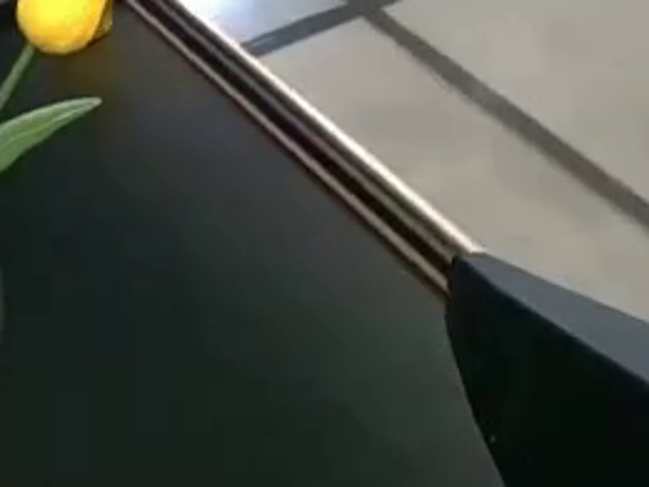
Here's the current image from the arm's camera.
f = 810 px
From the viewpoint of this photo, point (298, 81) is 200.7 cm away.
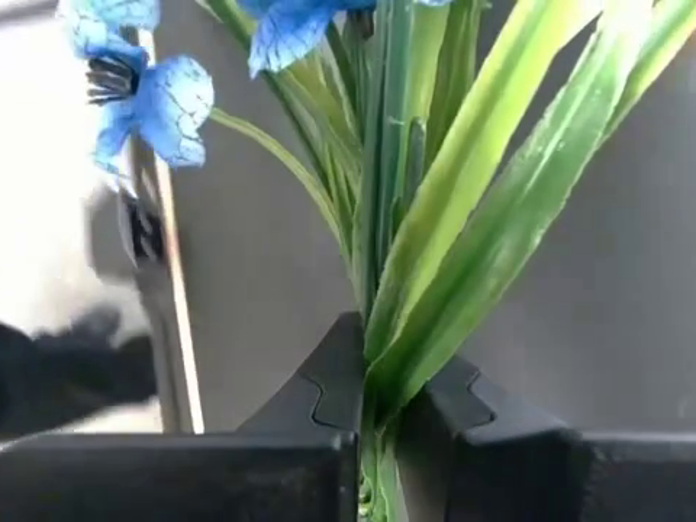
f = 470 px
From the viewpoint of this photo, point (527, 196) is 7.1 cm away.
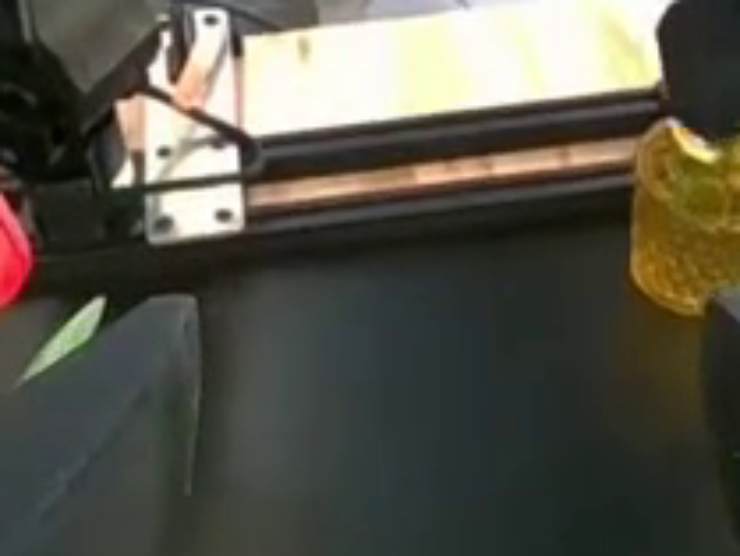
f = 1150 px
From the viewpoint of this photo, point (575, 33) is 70.4 cm away.
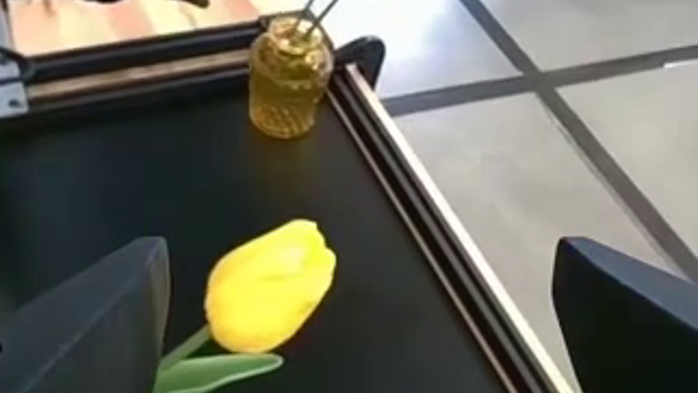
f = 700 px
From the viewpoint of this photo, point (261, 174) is 61.6 cm away.
